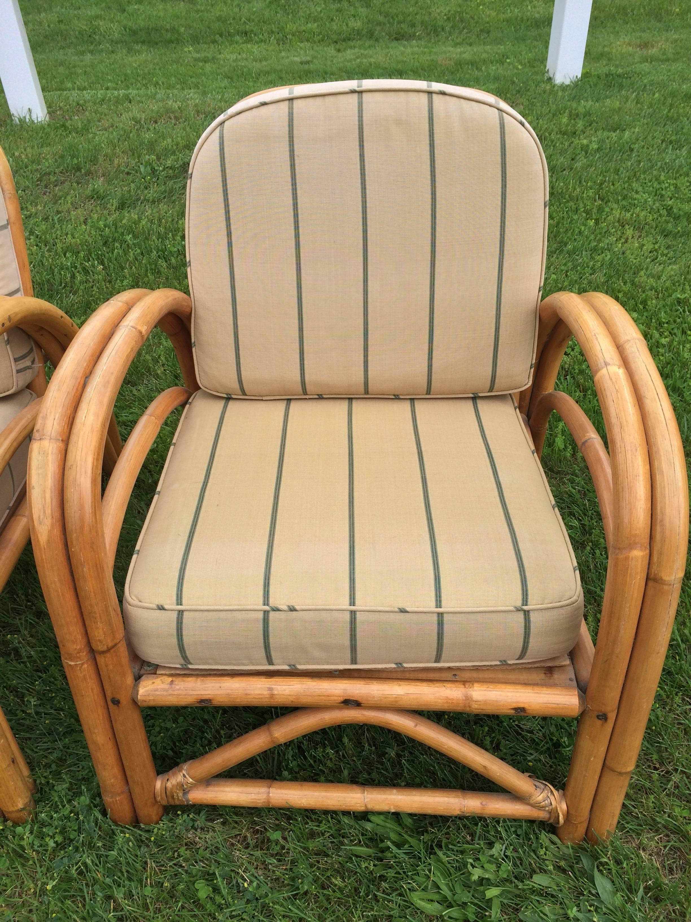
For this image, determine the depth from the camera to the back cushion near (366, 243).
Approx. 1585 millimetres
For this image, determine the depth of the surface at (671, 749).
Approx. 1593 millimetres
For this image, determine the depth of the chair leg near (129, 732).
Approx. 1394 millimetres
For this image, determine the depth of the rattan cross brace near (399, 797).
Approx. 1437 millimetres
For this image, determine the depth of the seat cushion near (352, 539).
Approx. 1373 millimetres
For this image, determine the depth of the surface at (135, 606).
Approx. 1317 millimetres
